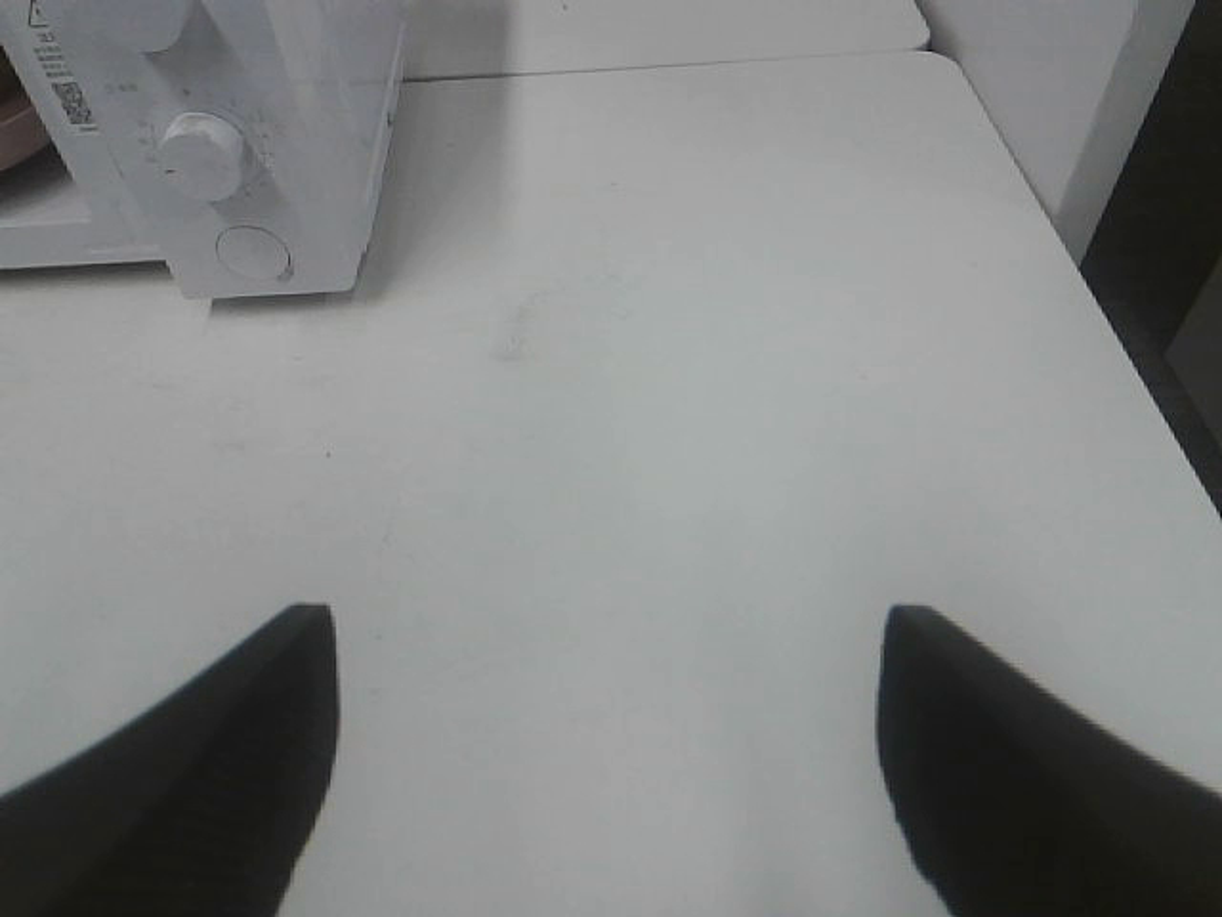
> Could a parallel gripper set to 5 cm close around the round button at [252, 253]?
Yes
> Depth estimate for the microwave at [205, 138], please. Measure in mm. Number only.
428
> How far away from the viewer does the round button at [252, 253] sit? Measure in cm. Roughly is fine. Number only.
50
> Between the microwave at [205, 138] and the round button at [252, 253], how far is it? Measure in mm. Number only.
79
